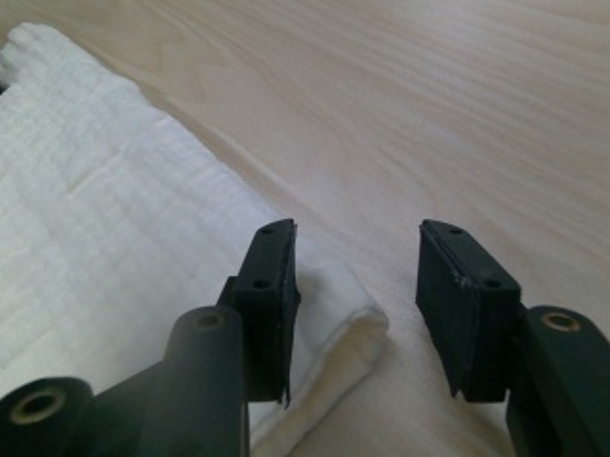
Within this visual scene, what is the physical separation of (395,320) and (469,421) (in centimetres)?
3.1

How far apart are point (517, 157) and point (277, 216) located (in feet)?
0.263

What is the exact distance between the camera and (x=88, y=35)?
0.253 metres

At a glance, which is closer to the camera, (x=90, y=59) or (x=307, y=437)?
(x=307, y=437)

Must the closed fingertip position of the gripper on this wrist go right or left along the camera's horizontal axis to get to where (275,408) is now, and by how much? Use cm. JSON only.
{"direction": "left", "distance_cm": 1.9}

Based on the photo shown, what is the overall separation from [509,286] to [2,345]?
0.146 meters

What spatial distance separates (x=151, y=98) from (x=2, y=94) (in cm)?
9.3

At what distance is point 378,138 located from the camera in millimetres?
152

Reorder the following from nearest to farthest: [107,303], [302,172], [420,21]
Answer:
[107,303]
[302,172]
[420,21]

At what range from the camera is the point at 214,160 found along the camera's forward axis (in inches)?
5.94

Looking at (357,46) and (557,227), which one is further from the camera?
(357,46)

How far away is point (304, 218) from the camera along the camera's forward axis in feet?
0.471

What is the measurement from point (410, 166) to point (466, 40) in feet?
0.212

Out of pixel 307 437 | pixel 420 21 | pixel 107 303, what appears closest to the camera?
pixel 307 437

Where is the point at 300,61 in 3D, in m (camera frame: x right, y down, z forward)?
(-0.002, -0.075, 0.185)

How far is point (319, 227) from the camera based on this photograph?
140 mm

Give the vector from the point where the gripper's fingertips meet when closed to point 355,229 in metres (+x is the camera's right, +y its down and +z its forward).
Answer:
(0.003, -0.008, 0.024)

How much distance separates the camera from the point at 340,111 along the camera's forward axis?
0.537 feet

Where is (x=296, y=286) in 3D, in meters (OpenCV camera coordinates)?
(-0.002, 0.013, 0.095)

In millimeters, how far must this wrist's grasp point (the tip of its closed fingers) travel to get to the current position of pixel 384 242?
22

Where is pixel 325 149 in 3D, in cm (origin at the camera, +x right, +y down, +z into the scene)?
(0.8, -3.0, 15.6)

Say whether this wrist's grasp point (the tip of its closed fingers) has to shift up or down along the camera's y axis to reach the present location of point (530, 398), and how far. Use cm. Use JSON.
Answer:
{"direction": "down", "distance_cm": 1.9}

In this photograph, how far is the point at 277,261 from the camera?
0.079m

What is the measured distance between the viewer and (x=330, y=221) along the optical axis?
0.459ft

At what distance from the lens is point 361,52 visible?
177 millimetres

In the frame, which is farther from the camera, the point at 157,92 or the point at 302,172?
the point at 157,92

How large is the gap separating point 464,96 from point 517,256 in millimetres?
66
